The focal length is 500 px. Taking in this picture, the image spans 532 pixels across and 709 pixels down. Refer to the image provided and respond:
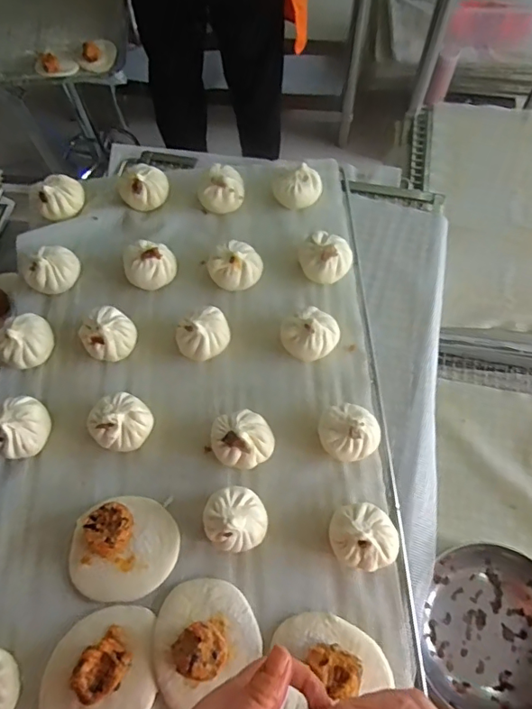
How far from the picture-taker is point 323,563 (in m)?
0.447

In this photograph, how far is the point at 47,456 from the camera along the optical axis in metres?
0.495

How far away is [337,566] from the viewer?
17.48 inches

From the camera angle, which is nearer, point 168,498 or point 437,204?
point 168,498

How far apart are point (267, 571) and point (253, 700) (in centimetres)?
17.3

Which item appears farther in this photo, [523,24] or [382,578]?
[523,24]

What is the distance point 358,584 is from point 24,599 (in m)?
0.293

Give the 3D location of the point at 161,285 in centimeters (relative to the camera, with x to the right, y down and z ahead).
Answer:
(-11.5, -7.6, 55.8)

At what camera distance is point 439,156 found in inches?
28.96

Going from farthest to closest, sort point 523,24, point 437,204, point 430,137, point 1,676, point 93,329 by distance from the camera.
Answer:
point 523,24 > point 430,137 > point 437,204 > point 93,329 > point 1,676

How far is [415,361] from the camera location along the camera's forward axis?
0.530 metres

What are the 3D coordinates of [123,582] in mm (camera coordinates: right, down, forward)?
(-125, 199, 441)

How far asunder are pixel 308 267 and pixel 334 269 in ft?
0.092

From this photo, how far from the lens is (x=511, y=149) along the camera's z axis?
0.743m

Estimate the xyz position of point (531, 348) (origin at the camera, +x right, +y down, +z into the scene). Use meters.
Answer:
(0.321, -0.007, 0.608)

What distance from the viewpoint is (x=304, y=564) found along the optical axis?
0.449 metres

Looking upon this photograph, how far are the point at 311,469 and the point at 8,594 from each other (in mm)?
292

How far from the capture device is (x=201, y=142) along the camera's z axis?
151.8cm

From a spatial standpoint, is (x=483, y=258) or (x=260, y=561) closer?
(x=260, y=561)

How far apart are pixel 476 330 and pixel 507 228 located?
0.173 metres

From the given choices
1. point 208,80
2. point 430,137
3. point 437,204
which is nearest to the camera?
point 437,204

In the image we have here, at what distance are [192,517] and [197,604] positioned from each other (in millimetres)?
73

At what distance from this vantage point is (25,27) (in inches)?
45.76
